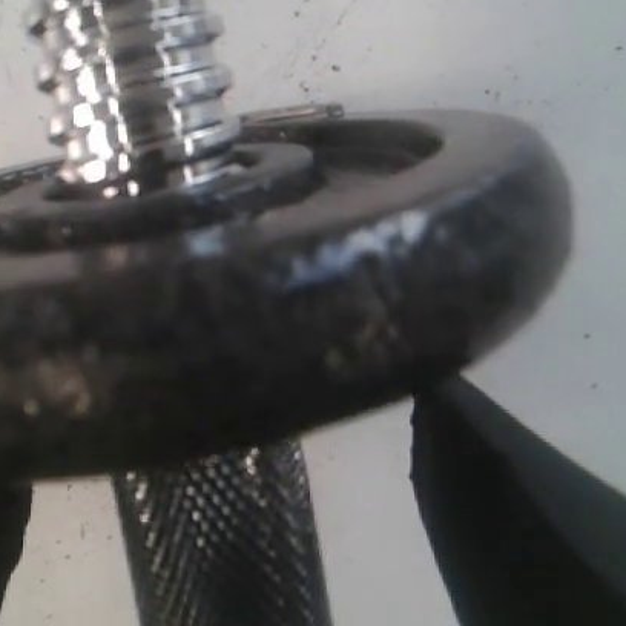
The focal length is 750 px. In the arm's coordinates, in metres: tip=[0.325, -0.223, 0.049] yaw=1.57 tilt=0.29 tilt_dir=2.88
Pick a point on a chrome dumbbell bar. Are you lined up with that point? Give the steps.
Chrome dumbbell bar: at (215, 533)
Spot straight below the gripper: (222, 425)
Error right in the image ~ -0.003 m
Error up in the image ~ -0.002 m
Image right, in the arm's axes = (cos(yaw), sin(yaw)) = (cos(1.57), sin(1.57)) = (0.001, 1.000)
Image up, in the arm's axes = (-sin(yaw), cos(yaw)) = (-1.000, 0.001)
Move = error right * image right + error up * image up = -0.003 * (0.001, 1.000) + (-0.002) * (-1.000, 0.001) = (0.002, -0.003) m
New position = tip + move = (0.325, -0.223) + (0.002, -0.003) = (0.327, -0.226) m
Distance to move = sqrt(0.002**2 + (-0.003)**2) = 0.004 m
Lined up (within 0.02 m)? 0.004 < 0.02, so yes
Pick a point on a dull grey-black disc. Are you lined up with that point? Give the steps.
Dull grey-black disc: at (152, 333)
Spot straight below the gripper: (222, 425)
Error right in the image ~ -0.011 m
Error up in the image ~ 0.031 m
Image right, in the arm's axes = (cos(yaw), sin(yaw)) = (cos(1.57), sin(1.57)) = (0.001, 1.000)
Image up, in the arm's axes = (-sin(yaw), cos(yaw)) = (-1.000, 0.001)
Move = error right * image right + error up * image up = -0.011 * (0.001, 1.000) + 0.031 * (-1.000, 0.001) = (-0.031, -0.011) m
New position = tip + move = (0.325, -0.223) + (-0.031, -0.011) = (0.294, -0.234) m
Distance to move = sqrt((-0.031)**2 + (-0.011)**2) = 0.033 m
Lined up (within 0.02 m)? 0.033 >= 0.02, so no
